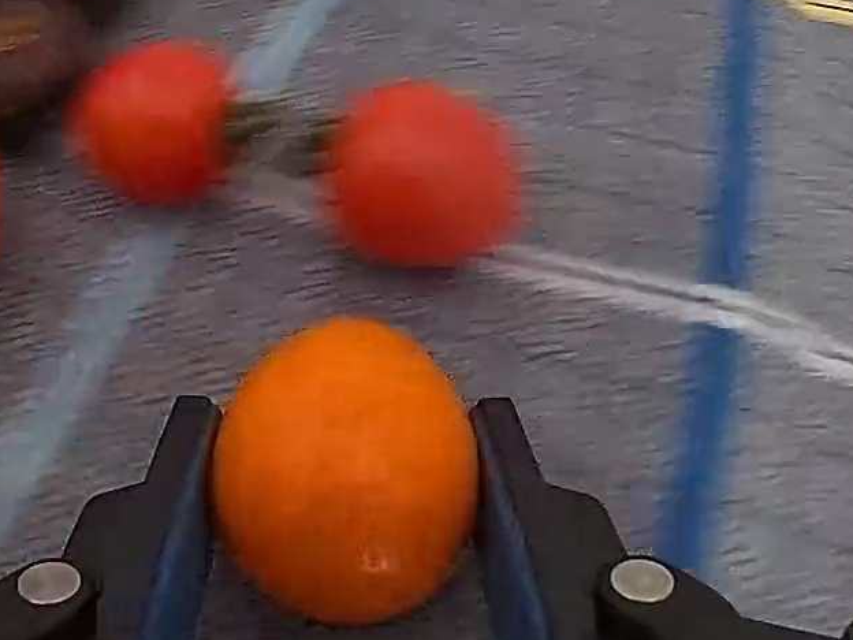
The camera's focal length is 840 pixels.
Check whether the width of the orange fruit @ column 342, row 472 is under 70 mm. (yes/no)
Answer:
yes
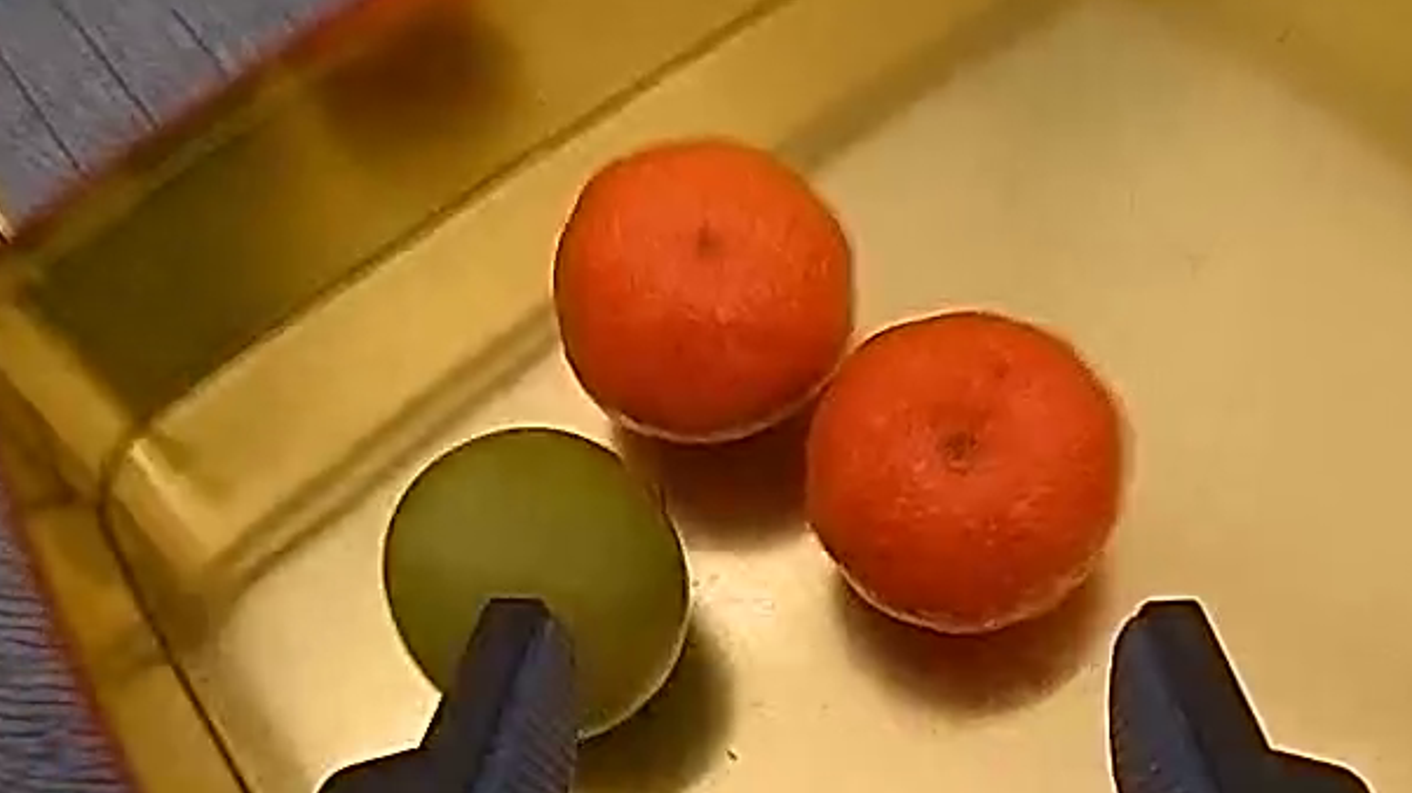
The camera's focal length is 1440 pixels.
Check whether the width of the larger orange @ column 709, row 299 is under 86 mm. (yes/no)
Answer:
yes
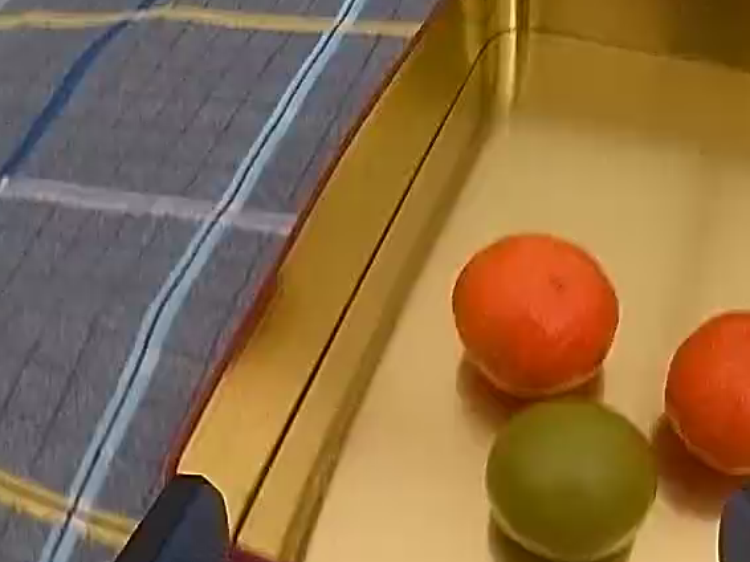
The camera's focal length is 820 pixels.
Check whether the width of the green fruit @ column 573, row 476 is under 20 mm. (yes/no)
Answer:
no
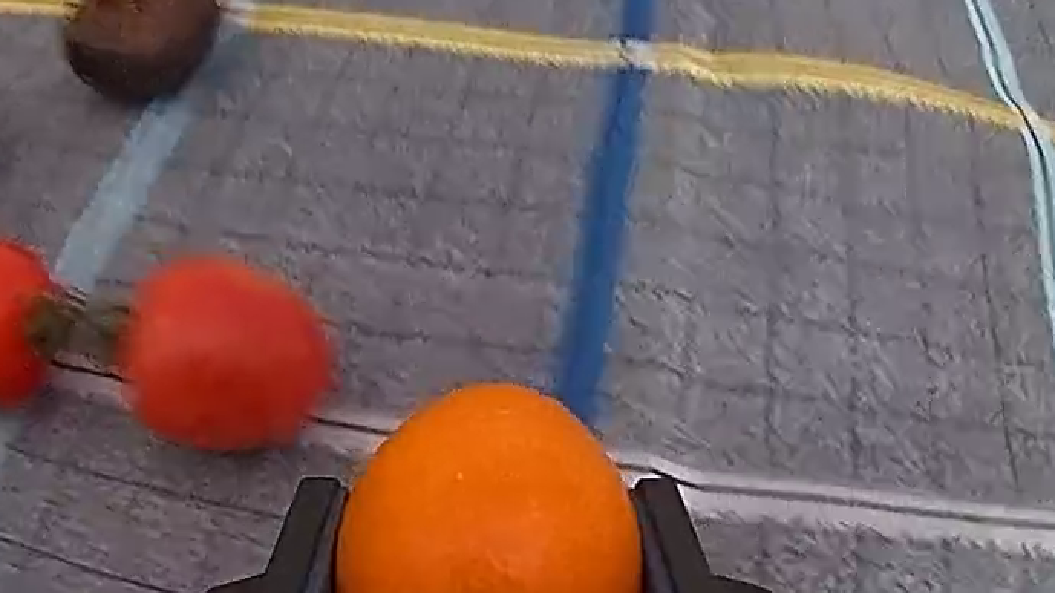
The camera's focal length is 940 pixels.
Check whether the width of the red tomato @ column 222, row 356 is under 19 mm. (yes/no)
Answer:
no
